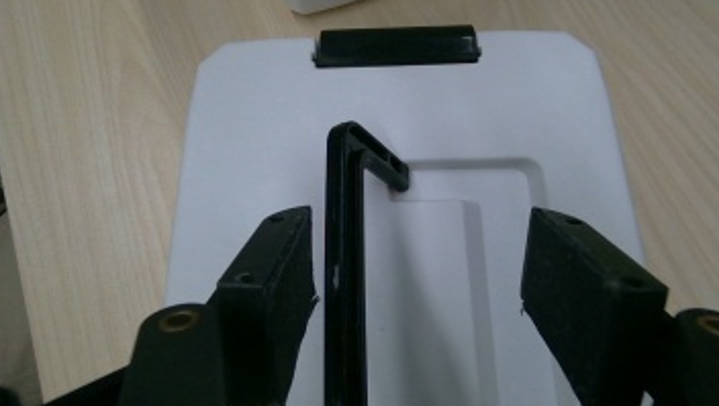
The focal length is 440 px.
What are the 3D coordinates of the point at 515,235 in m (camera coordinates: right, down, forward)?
(0.060, 0.012, 0.166)

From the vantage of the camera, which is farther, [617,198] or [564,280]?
[617,198]

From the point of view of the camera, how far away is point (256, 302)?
72 millimetres

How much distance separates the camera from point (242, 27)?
9.15 inches

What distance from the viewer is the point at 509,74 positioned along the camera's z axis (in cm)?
18.3

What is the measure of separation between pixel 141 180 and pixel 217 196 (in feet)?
0.194

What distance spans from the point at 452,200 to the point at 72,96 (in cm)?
19.4

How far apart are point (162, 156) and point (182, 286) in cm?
7.7

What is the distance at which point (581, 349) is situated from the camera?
0.252 ft

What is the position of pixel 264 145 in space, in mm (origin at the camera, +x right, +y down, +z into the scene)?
(-38, -23, 179)

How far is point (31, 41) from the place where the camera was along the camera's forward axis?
236 millimetres

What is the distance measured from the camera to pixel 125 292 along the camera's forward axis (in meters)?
0.193

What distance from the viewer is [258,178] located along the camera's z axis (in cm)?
17.5

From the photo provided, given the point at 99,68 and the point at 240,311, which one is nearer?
the point at 240,311

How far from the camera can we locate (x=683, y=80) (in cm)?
21.2

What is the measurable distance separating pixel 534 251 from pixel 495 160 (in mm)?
83

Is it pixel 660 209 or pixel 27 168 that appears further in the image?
pixel 27 168
